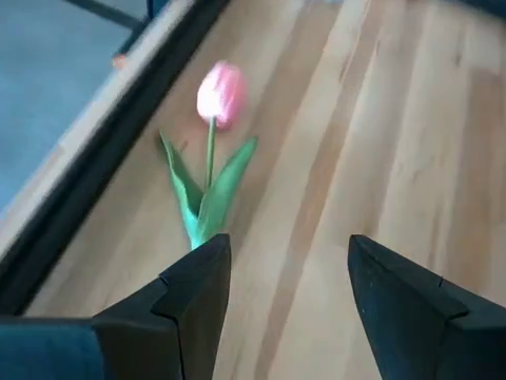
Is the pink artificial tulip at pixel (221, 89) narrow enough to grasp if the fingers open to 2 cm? no
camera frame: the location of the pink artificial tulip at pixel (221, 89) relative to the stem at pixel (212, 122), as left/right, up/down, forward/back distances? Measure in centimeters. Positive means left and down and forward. -0.7, -2.3, -0.2
